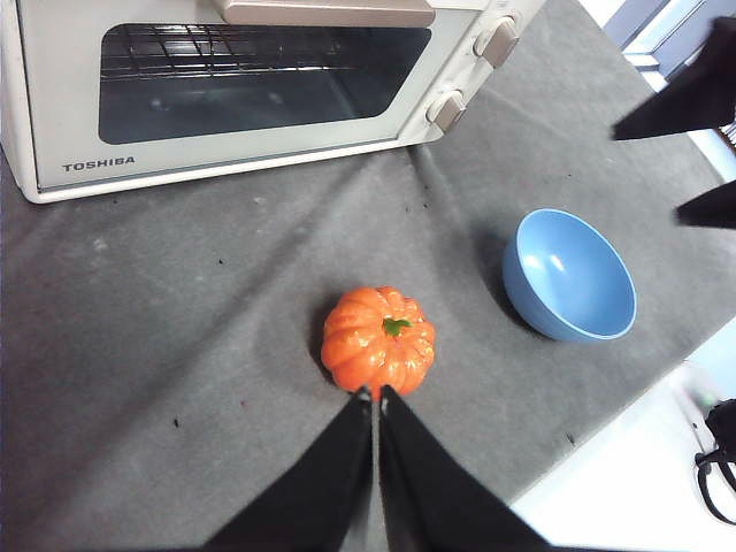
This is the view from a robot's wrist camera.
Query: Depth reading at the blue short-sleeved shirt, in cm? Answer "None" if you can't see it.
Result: None
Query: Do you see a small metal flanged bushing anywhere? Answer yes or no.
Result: No.
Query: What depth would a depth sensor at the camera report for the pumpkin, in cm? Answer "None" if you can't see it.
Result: 35.2 cm.
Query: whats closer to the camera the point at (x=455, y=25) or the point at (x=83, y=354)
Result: The point at (x=83, y=354).
